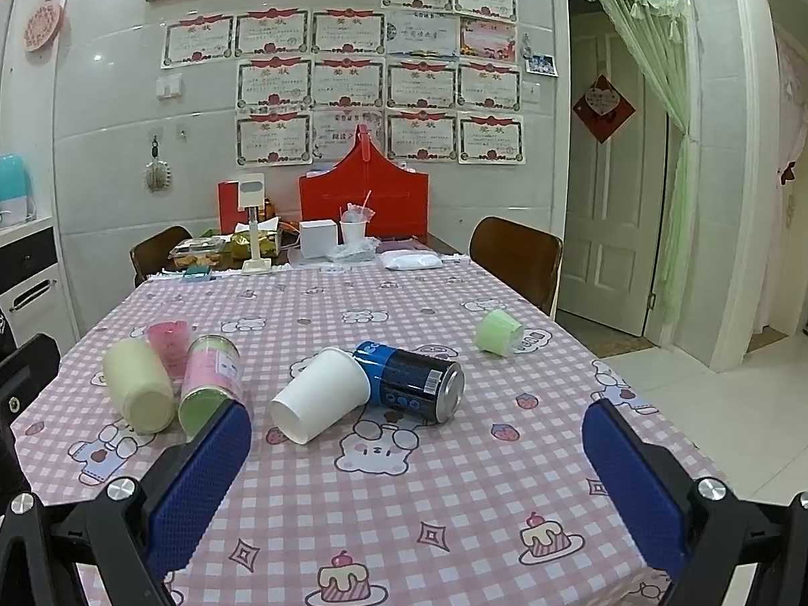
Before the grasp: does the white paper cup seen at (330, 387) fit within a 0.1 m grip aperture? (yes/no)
Yes.
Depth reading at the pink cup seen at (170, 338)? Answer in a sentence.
That's 0.452 m.
